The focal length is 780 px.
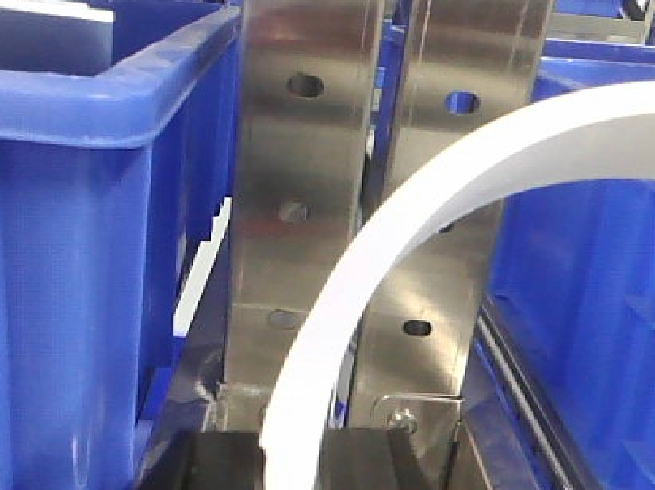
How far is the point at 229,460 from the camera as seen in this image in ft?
0.333

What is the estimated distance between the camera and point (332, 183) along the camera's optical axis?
0.300m

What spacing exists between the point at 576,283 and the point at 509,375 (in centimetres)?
6.2

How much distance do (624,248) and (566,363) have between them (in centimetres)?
9.1

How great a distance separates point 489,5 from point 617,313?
0.559 feet

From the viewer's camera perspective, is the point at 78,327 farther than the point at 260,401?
No

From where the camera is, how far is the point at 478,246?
1.019 ft

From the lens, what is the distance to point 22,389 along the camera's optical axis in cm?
25.1

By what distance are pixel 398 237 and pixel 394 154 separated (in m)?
0.163

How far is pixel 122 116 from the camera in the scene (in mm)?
203

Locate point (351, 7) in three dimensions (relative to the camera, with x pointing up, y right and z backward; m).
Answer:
(0.080, 0.008, -0.266)

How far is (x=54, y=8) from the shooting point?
0.222 meters

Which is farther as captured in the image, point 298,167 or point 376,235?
point 298,167

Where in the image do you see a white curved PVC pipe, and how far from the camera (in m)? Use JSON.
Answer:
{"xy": [421, 216], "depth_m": 0.124}

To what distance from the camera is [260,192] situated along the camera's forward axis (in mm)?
299

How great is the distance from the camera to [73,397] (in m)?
0.256

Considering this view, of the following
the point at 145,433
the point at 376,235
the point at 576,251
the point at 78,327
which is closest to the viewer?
the point at 376,235

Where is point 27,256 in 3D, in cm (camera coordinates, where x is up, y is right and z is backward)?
(-0.3, -9.1, -23.3)
